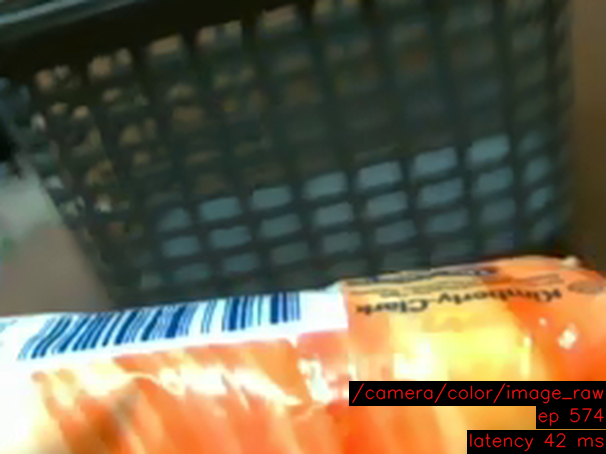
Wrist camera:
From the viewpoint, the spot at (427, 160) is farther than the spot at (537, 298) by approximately 47.2 centimeters.
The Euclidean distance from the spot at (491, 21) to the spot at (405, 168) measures 10.6 centimeters.
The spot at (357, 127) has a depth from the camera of 53.2 centimeters.
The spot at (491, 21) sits 49.6 centimeters from the camera.
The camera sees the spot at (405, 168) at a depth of 54.6 centimeters.
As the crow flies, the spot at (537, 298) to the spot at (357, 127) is 46.5 centimeters.
